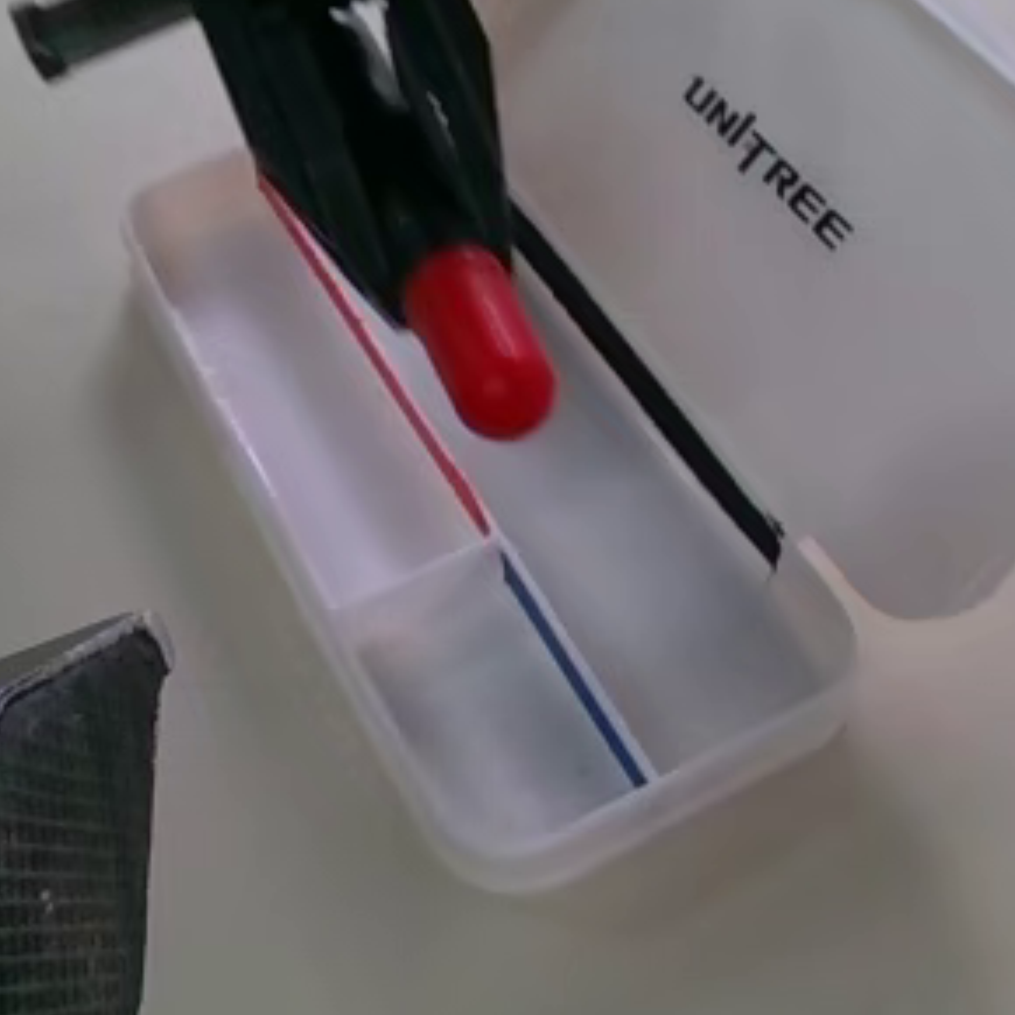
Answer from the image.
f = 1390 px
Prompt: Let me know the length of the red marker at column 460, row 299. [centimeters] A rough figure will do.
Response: 3 cm.

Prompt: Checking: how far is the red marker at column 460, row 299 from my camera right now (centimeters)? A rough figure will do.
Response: 22 cm.

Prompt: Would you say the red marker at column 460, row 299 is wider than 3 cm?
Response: No.

